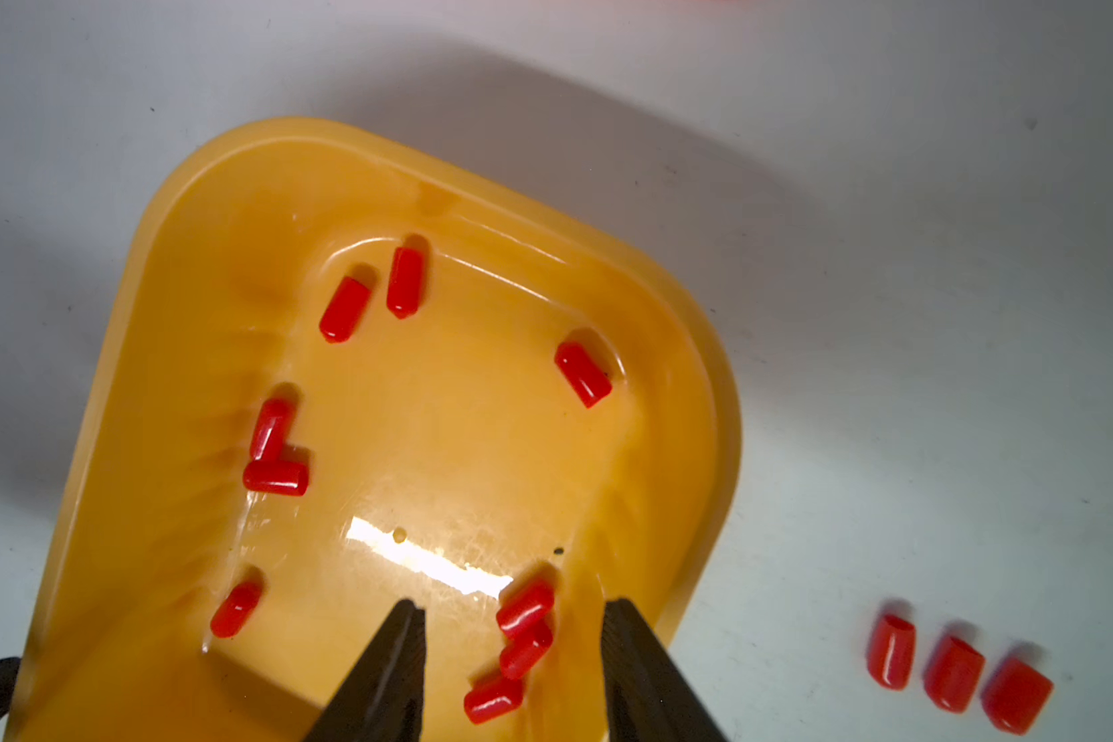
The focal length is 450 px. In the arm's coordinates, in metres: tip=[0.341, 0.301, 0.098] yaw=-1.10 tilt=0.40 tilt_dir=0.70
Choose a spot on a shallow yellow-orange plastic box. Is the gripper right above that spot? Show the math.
Shallow yellow-orange plastic box: at (473, 479)
Where the gripper would land: (529, 486)
Offset right in the picture ≈ -0.023 m
Offset up in the picture ≈ 0.002 m
Picture right, in the arm's axes = (cos(yaw), sin(yaw)) = (cos(-1.10), sin(-1.10)) = (0.454, -0.891)
Picture up, in the arm's axes = (-sin(yaw), cos(yaw)) = (0.891, 0.454)
Move = offset right · picture right + offset up · picture up = -0.023 · (0.454, -0.891) + 0.002 · (0.891, 0.454) = (-0.009, 0.021) m
New position = tip + move = (0.341, 0.301) + (-0.009, 0.021) = (0.332, 0.322) m
Distance to move = √((-0.009)² + 0.021²) = 0.023 m
Lined up (within 0.02 m)? 0.023 ≥ 0.02, so no
